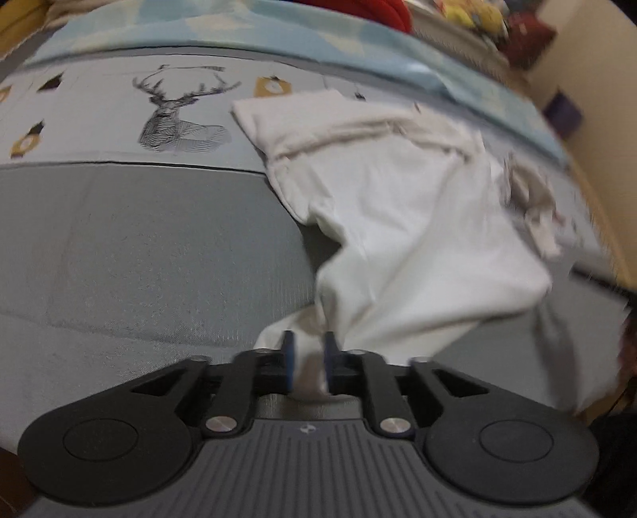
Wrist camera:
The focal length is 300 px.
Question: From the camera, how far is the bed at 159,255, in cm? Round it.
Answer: The camera is separated from the bed at 159,255 by 26 centimetres.

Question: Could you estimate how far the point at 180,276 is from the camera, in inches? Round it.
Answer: Seen from the camera, the point at 180,276 lies at a depth of 10 inches.

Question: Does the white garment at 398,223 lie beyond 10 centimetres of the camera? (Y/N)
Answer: Y

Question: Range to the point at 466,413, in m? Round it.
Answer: The point at 466,413 sits 0.06 metres from the camera.

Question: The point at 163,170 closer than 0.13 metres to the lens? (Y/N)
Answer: N

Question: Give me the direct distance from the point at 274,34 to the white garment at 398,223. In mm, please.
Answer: The segment joining the point at 274,34 and the white garment at 398,223 has a length of 552 millimetres.

